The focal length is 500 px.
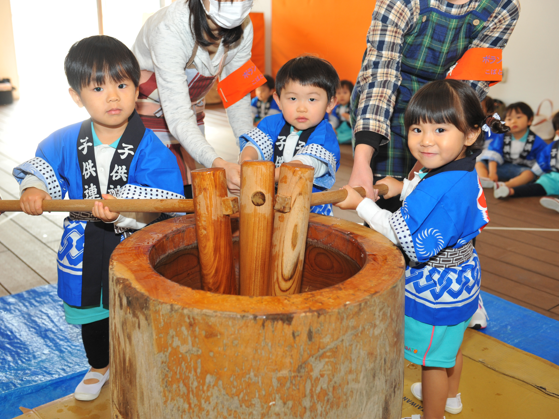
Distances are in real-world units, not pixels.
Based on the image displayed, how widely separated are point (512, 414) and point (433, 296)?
0.55m

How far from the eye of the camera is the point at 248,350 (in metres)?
0.74

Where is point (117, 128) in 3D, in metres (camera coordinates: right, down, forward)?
(-0.46, -0.23, 1.40)

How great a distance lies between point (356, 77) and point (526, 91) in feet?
7.42

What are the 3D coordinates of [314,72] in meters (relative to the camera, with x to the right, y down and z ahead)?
(0.11, -0.41, 1.50)

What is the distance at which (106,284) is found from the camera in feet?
4.52

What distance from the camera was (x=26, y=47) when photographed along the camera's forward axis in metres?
9.64

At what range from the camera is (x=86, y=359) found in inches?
68.7

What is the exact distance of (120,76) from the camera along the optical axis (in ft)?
4.37

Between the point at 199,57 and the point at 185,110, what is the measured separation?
198 mm

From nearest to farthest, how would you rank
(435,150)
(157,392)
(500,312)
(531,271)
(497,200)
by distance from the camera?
(157,392), (435,150), (500,312), (531,271), (497,200)

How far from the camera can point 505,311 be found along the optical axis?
6.93 ft

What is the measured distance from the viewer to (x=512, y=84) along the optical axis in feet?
17.8

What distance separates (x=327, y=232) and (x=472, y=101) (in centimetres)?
48

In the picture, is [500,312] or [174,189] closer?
[174,189]

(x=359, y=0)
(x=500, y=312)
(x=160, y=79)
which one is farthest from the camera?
(x=359, y=0)

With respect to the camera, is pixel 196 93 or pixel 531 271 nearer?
pixel 196 93

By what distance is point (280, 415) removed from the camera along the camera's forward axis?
2.49 feet

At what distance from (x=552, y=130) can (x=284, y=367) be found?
5.38 meters

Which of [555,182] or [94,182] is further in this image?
[555,182]

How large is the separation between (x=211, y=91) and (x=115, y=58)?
25.7 ft

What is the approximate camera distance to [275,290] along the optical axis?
1073 millimetres

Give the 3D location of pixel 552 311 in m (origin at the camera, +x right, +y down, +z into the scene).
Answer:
(1.19, 0.44, 2.17)
